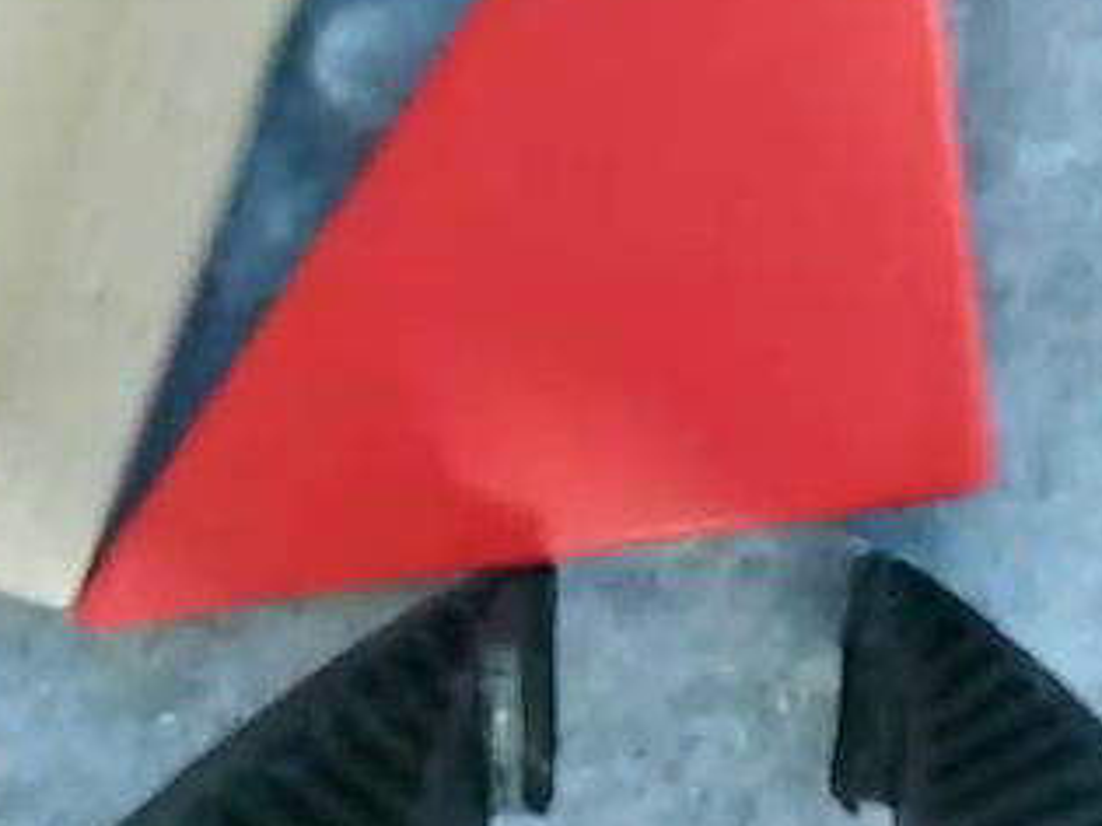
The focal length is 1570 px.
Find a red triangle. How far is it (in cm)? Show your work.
Location: (641, 278)
Edge pixels: (460, 34), (980, 383)
Apparent size = sqrt((980 - 460)^2 + (383 - 34)^2) = 626 px
True size: about 4.4 cm
Distance from the camera = focal length * true size / apparent size = 1570 * 4.4 / 626 = 11.0 cm
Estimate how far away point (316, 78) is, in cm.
11.3
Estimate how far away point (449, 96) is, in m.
0.108
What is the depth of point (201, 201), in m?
0.113
